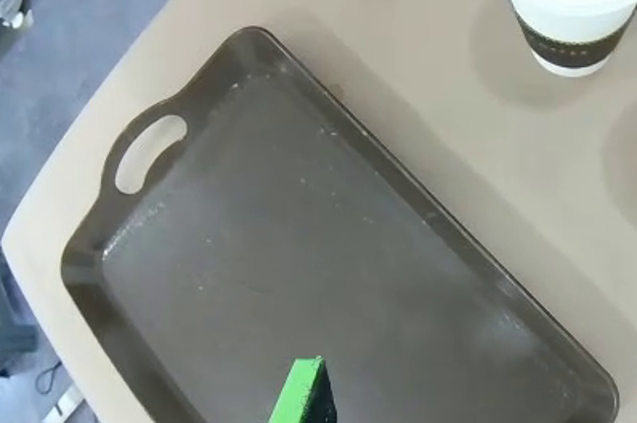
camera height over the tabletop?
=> 0.39 m
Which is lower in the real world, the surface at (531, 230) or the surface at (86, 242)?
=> the surface at (531, 230)
